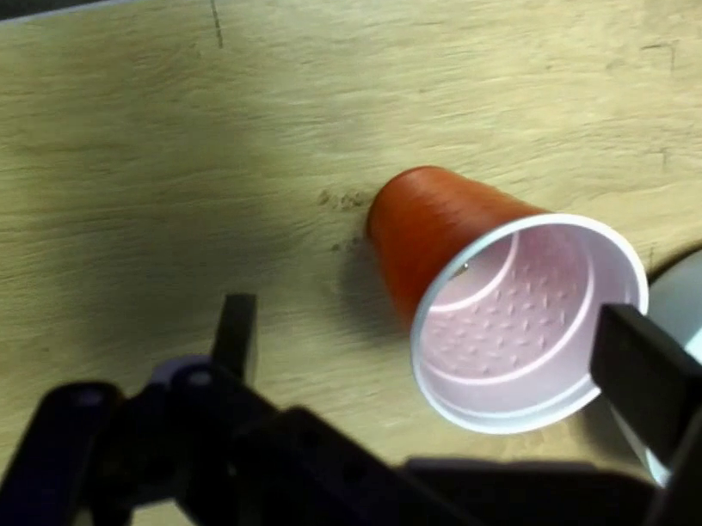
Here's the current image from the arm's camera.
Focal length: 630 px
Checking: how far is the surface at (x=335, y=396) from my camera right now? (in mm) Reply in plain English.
Roughly 408 millimetres.
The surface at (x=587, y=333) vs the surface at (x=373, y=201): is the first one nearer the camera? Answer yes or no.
yes
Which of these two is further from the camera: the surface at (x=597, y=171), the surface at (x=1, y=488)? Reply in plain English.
That would be the surface at (x=597, y=171).
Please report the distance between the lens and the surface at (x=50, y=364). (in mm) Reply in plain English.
Somewhere near 346 millimetres.
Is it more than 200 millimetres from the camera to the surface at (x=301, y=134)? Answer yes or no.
yes
